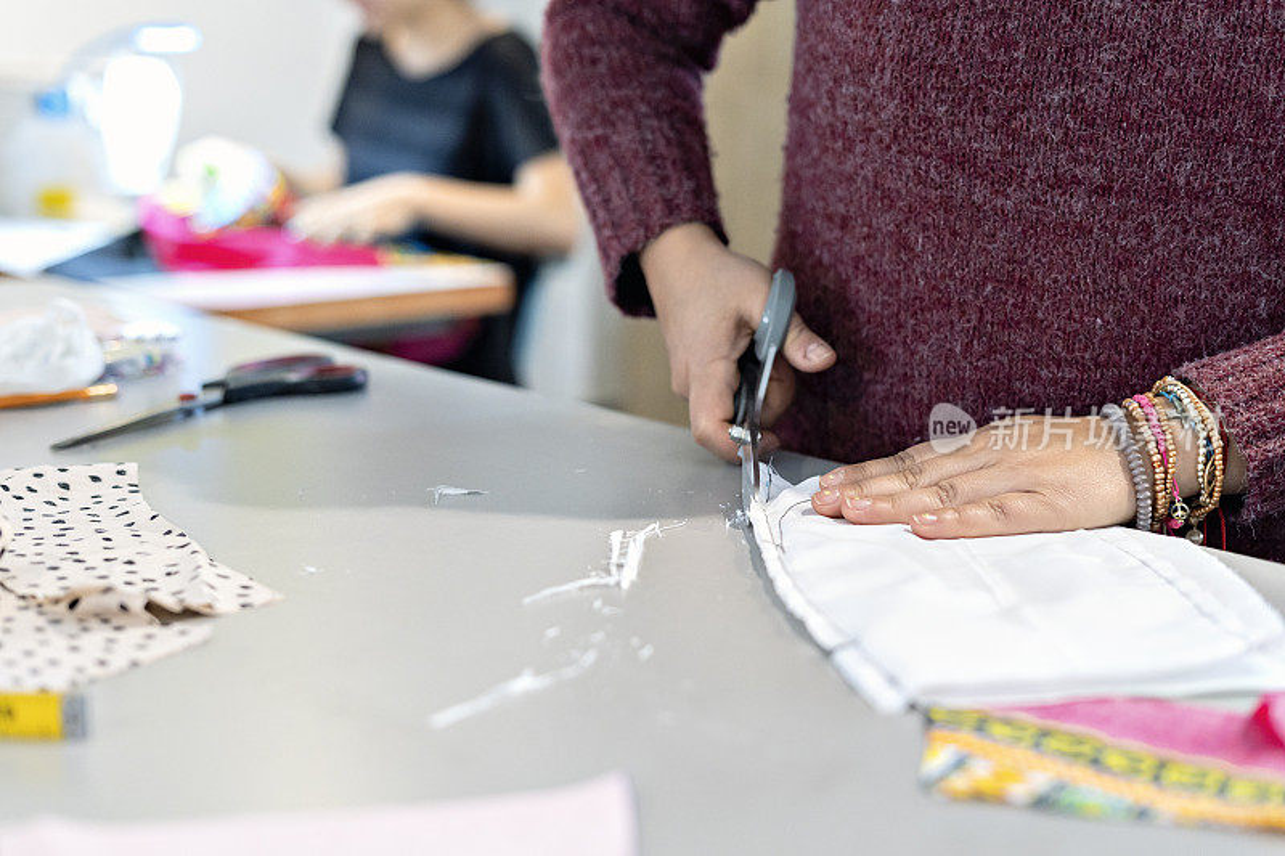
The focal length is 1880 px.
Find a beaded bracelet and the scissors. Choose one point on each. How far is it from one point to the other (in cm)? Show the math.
Beaded bracelet: at (1203, 442), depth ≈ 104.4 cm
Scissors: at (243, 389), depth ≈ 129.9 cm
Offset across the image ≈ 58.9 cm
Depth offset = 129.9 - 104.4 = 25.5 cm
Straight-line distance = √(offset across the image² + depth offset²) = √(58.9² + 25.5²) = 64.2 cm
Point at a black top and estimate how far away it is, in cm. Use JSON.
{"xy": [447, 122], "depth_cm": 260.2}
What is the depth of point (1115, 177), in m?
1.132
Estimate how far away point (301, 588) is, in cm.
97.1
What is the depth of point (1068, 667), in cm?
87.4
